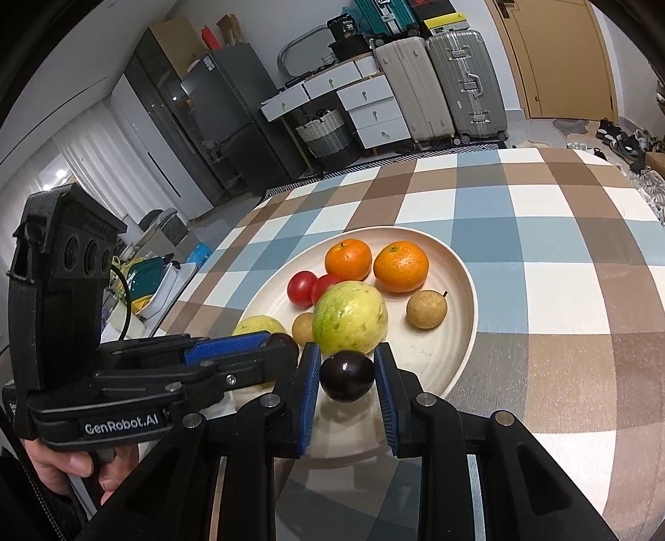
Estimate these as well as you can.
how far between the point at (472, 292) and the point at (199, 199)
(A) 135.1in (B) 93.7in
A
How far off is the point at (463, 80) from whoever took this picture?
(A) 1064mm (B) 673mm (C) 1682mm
A
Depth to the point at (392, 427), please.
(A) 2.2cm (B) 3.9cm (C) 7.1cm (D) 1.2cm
C
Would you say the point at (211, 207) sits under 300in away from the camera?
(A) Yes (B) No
A
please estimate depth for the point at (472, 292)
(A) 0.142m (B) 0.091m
A
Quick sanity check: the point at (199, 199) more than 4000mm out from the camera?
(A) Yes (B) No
B
